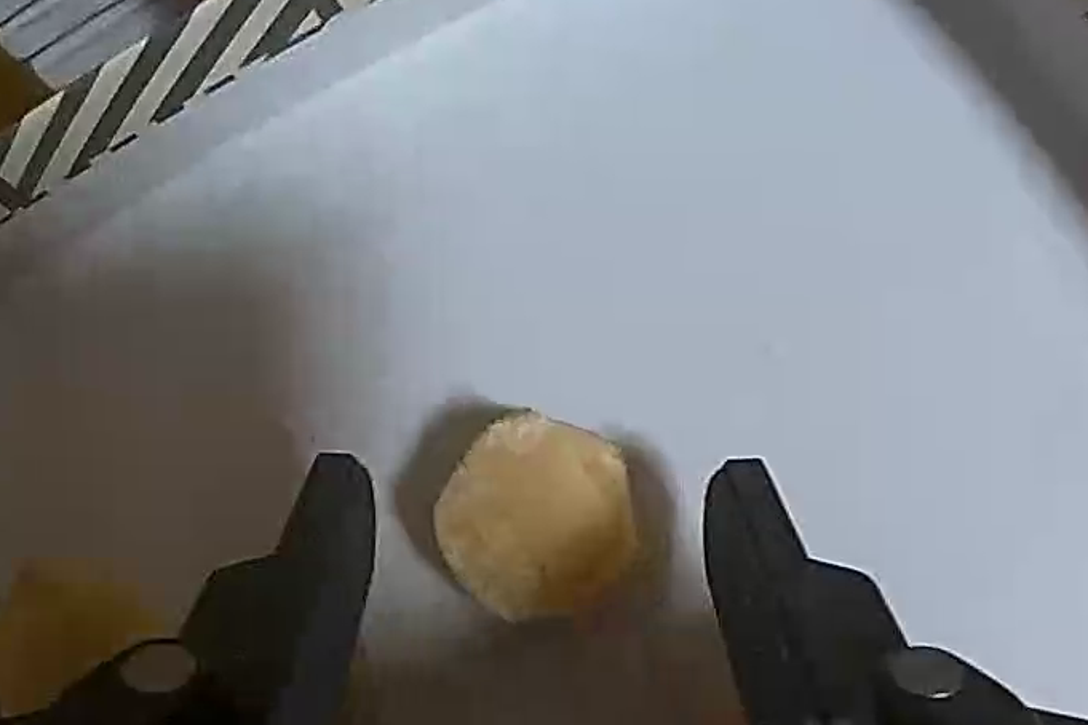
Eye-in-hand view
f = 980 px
To fit around the similar pale chunk @ (534, 521), the fingers should spread 3 cm.
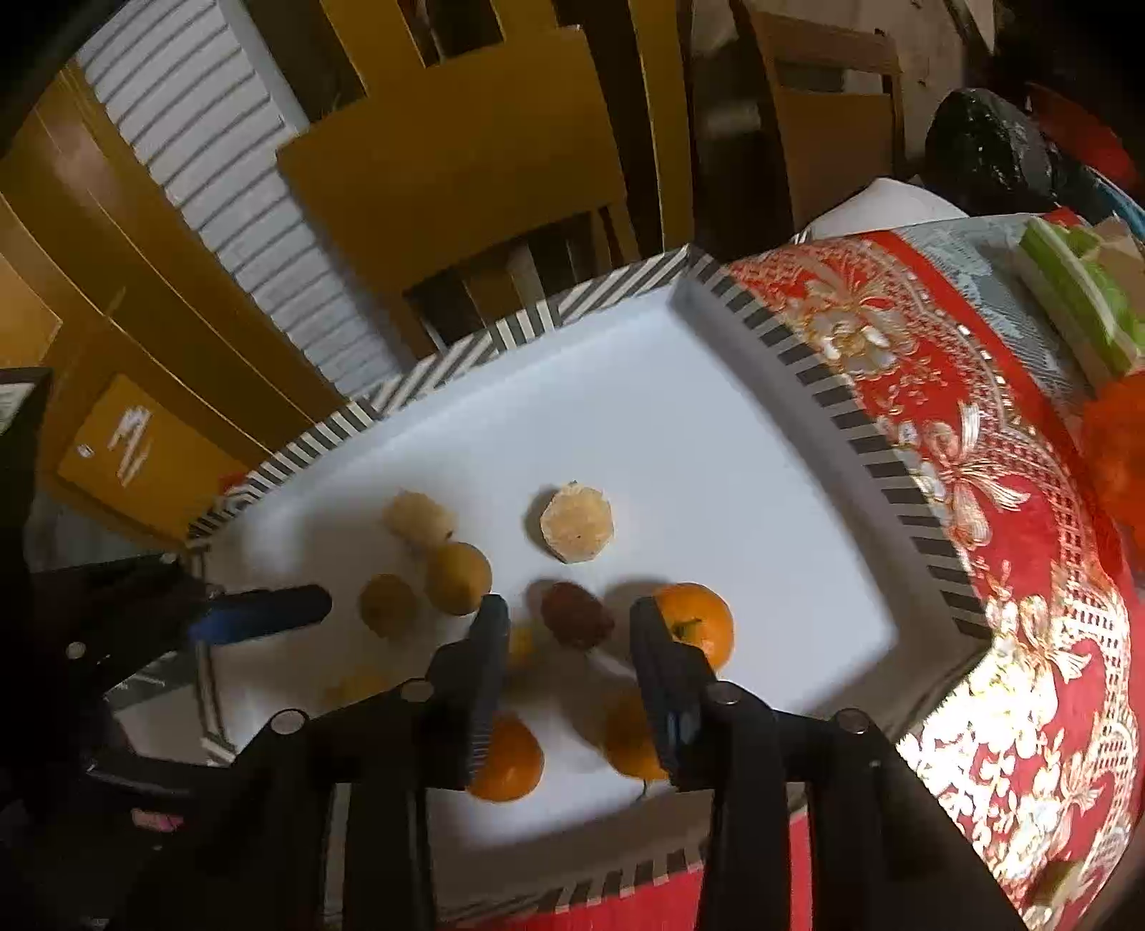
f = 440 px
To fit around the dark brown wrinkled date @ (574, 612), the fingers should spread 3 cm.
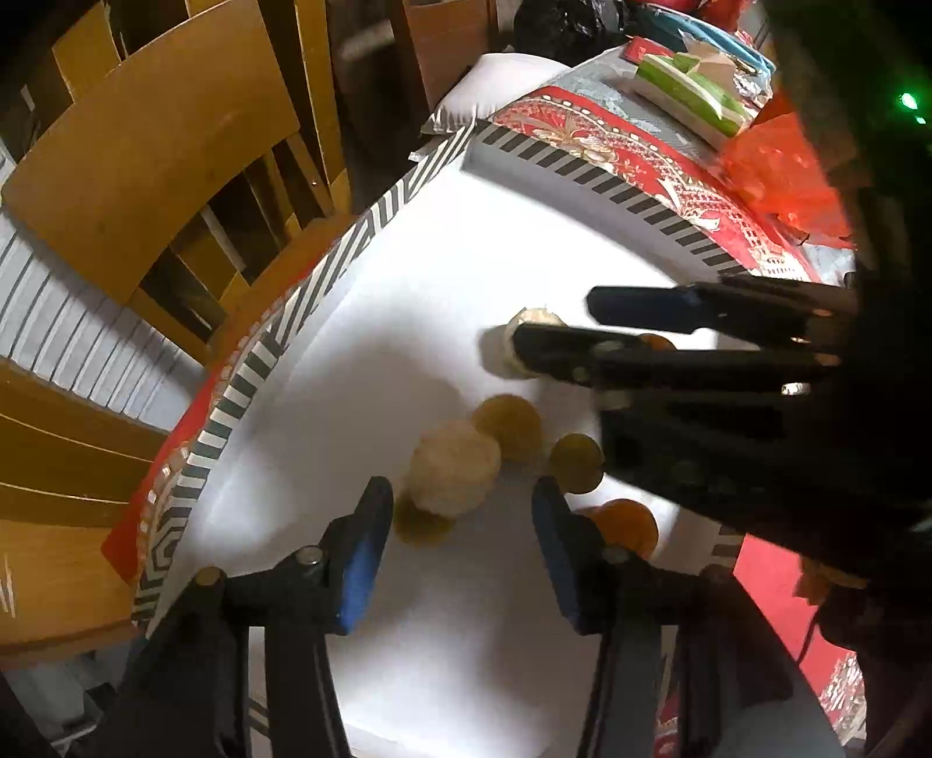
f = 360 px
To fit around the pale tan peeled chunk @ (454, 462), the fingers should spread 3 cm.
